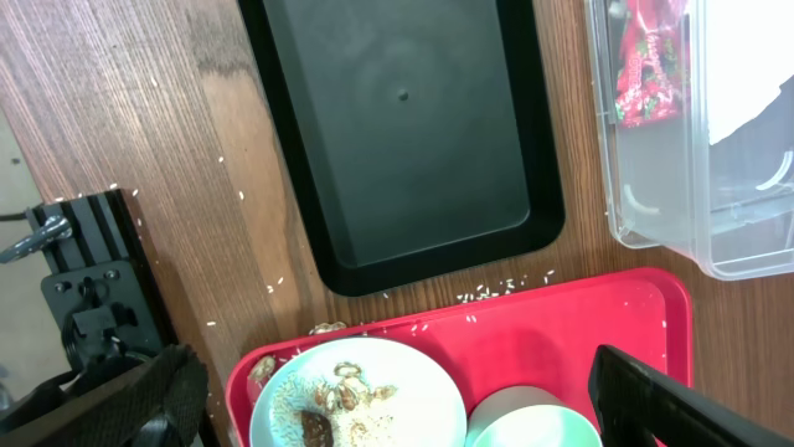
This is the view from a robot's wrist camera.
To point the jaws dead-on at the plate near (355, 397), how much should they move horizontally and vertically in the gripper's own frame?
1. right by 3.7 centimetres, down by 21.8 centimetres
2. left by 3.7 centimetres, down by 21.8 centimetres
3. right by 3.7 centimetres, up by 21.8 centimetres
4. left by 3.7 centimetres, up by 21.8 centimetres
2.
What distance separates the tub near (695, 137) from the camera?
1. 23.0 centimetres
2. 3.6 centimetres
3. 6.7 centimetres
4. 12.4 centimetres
1.
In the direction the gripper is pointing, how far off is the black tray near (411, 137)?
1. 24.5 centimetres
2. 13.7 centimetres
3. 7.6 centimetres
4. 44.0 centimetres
1.
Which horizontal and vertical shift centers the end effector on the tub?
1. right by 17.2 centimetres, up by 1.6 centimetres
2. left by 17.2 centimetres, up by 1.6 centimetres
1.
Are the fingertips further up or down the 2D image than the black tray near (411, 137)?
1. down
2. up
1.
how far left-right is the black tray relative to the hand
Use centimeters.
right by 1.1 centimetres
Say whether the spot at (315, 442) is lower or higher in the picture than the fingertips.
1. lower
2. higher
1.
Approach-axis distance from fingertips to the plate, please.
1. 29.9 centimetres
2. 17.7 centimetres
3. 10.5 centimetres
2.
